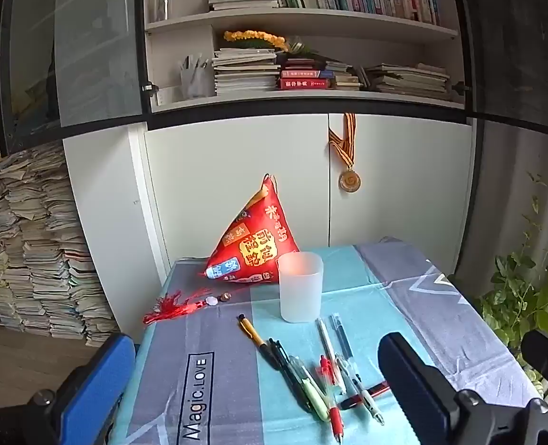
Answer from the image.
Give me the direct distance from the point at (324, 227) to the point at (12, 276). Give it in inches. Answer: 54.5in or so.
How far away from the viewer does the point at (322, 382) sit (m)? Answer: I'd estimate 0.326m.
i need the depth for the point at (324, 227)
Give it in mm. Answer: 893mm or so.
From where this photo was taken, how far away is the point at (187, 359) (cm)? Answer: I'd estimate 37.5cm.
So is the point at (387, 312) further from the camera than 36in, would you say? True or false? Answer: false
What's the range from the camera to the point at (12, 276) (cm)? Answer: Maybe 93.1cm.
